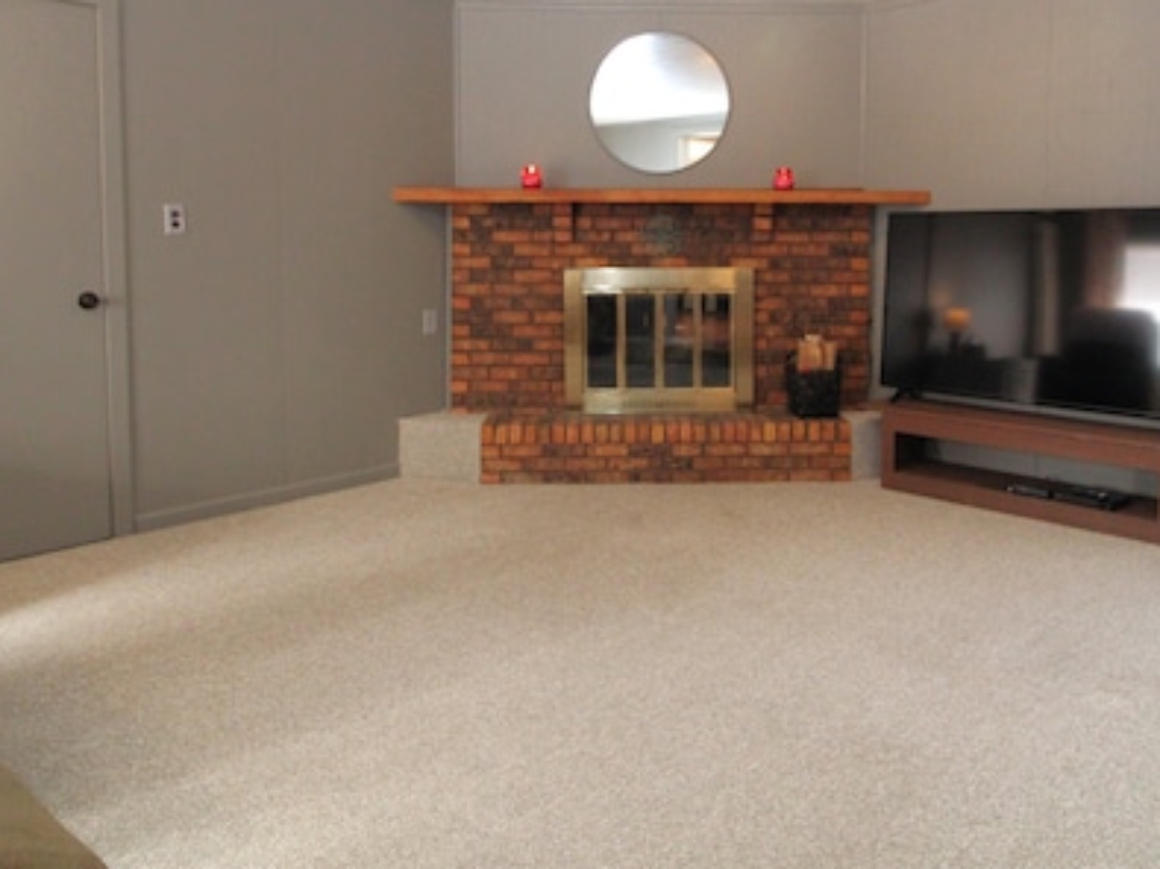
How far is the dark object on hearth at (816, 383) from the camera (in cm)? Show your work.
Endpoints: (795, 353), (795, 417)
True span: about 32.1 cm
Span in the image = 417 - 353 = 64 px
Focal length: about 950 px
Depth = focal length * true span / span in the image = 950 * 32.1 / 64 = 476.5 cm
